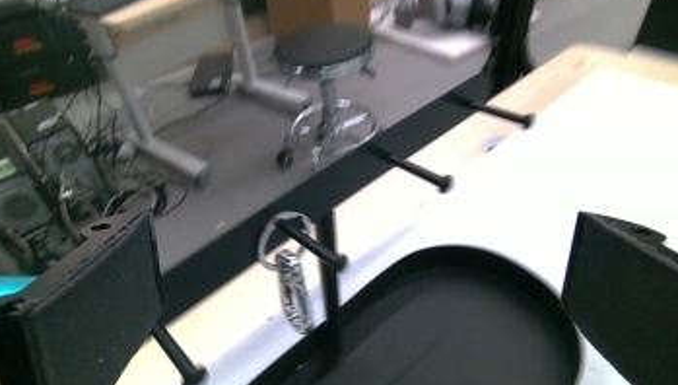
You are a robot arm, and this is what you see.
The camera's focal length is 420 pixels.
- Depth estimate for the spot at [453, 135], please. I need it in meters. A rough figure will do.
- 0.57 meters
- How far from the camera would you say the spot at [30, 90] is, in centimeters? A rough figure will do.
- 214 centimeters
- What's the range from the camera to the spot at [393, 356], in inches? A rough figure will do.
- 13 inches
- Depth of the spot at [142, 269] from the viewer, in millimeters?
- 84 millimeters
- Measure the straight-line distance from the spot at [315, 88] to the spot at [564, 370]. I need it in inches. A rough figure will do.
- 74 inches
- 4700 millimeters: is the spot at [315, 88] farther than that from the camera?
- no
